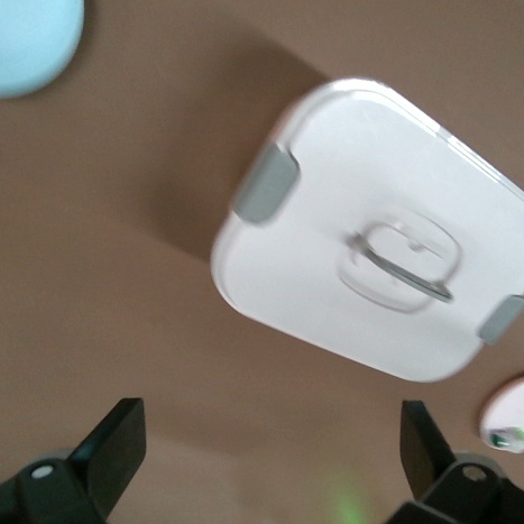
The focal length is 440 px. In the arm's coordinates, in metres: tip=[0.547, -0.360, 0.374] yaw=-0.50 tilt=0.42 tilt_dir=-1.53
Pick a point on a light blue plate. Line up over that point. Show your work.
Light blue plate: pixel (8, 38)
Spot straight below the gripper: (214, 176)
Error right in the image: about -0.171 m
Error up in the image: about 0.145 m
Image right, in the arm's axes = (cos(yaw), sin(yaw)) = (cos(-0.50), sin(-0.50)) = (0.878, -0.479)
Image up, in the arm's axes = (-sin(yaw), cos(yaw)) = (0.479, 0.878)
Move = error right * image right + error up * image up = -0.171 * (0.878, -0.479) + 0.145 * (0.479, 0.878) = (-0.081, 0.209) m
Goal = tip + move = (0.547, -0.360) + (-0.081, 0.209) = (0.466, -0.151) m
Length of the move = sqrt((-0.081)^2 + 0.209^2) = 0.224 m
Lined up before the move (within 0.02 m)? 0.224 >= 0.02, so no
